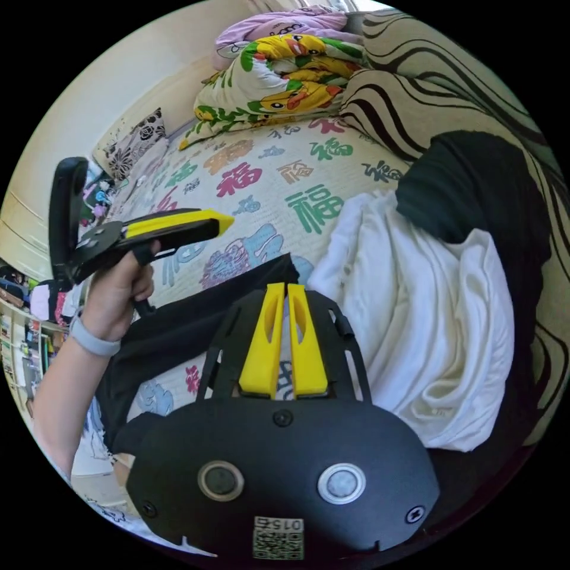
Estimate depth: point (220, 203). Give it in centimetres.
approximately 28.1 cm
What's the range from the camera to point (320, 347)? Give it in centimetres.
approximately 7.4 cm
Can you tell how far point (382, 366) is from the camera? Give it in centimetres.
approximately 8.2 cm
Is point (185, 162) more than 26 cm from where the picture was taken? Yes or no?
yes
